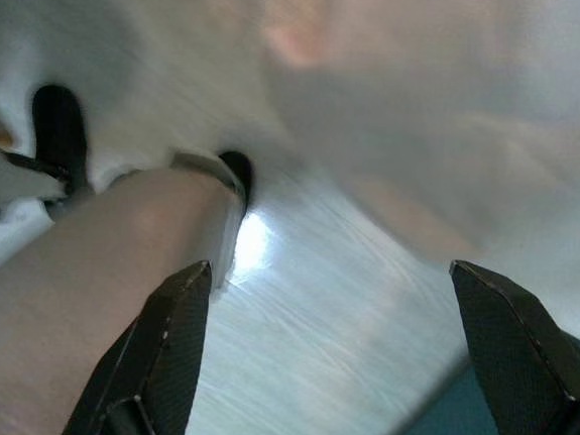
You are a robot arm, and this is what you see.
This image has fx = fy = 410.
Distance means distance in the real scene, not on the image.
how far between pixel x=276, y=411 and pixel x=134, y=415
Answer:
645 millimetres
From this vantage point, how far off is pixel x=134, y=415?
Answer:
67 millimetres
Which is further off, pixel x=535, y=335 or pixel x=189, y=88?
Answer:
pixel x=189, y=88
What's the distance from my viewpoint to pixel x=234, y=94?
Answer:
541 millimetres
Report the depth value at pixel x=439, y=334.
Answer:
596 millimetres
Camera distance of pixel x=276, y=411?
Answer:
649 millimetres
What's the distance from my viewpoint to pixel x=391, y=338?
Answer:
608 millimetres
